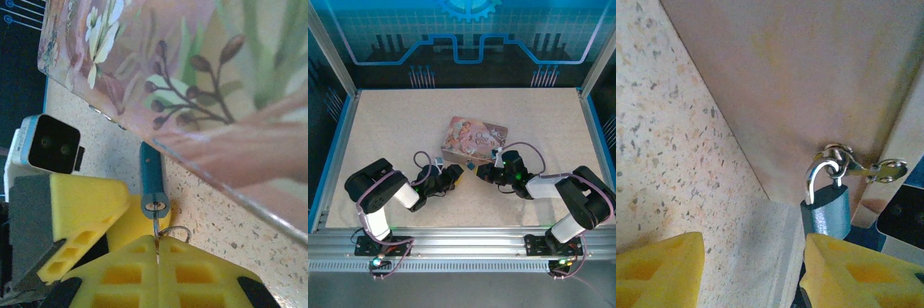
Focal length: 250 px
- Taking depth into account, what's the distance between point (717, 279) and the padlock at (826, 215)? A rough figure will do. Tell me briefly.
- They're about 8 cm apart.
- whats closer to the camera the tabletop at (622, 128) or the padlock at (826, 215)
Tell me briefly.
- Looks like the tabletop.
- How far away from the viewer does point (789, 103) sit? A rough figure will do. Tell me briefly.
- 10 cm from the camera.
